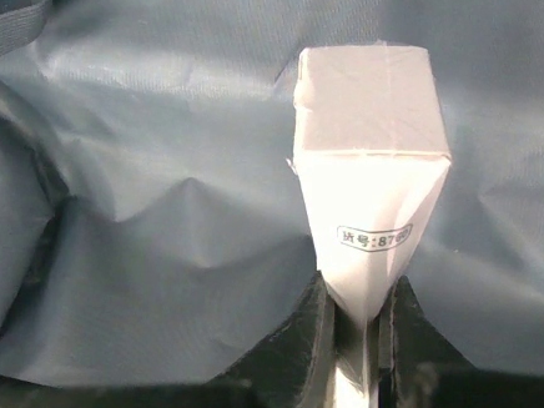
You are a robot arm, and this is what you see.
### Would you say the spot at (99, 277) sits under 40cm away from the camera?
Yep

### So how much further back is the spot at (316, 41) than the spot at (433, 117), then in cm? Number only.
14.2

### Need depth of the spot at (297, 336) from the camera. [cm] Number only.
9.7

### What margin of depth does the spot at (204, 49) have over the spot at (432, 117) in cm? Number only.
16.0

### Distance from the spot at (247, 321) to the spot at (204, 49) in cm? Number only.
12.7

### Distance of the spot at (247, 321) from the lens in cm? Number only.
25.9

